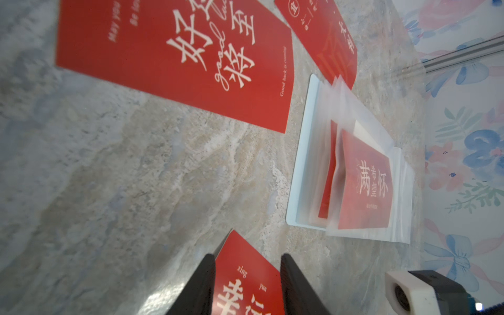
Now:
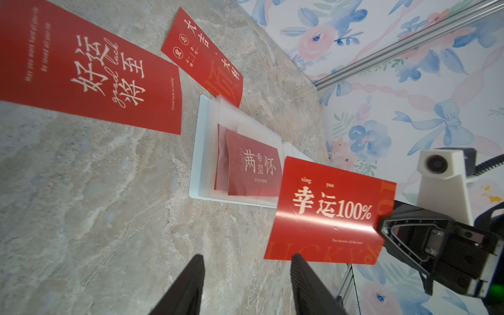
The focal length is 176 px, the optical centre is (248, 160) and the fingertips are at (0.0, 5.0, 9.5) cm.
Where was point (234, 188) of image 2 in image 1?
[345, 219]
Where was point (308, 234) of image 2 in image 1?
out of view
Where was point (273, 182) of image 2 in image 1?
[383, 208]
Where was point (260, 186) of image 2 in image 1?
[370, 214]
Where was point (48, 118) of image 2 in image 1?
[135, 104]
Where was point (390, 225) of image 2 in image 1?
out of view
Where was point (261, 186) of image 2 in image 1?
[372, 214]
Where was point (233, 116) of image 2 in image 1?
[350, 109]
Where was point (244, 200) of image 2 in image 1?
[349, 233]
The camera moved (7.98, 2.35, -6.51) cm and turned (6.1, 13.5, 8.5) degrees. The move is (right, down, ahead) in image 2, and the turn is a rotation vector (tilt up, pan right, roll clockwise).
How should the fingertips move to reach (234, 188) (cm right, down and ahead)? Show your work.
Same point in image 1: (345, 219)
Lens distortion: small
With the camera's turn undone = (345, 219) rotated by (-6.1, -13.5, -8.5) degrees = (307, 222)
Parallax in x = 307 - 234 = 73 px
Pixels from centre = 307 - 248 = 59 px
Depth = (focal length * move right - pixels from centre * move ahead) / parallax = (176 * 7.98 - 59 * (-6.51)) / 73 = (1404.48 - (-384.09)) / 73 = 1788.57 / 73 = 24.5 cm
Right of the camera ~ -2.0 cm
Down from the camera ~ 3.7 cm
Offset = (right, down, depth) - fingertips = (-2.0, 3.7, 24.5) - (0.0, 5.0, 9.5) = (-2.0, -1.3, 15.0) cm
Between the fingers? no
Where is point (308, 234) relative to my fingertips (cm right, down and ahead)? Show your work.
Same point in image 1: out of view, so can't triangulate
Estimated depth ~ 16.7 cm
Right of the camera ~ 5.7 cm
Down from the camera ~ 6.6 cm
Offset = (right, down, depth) - fingertips = (5.7, 6.6, 16.7) - (0.0, 5.0, 9.5) = (5.7, 1.6, 7.2) cm
Between the fingers? no
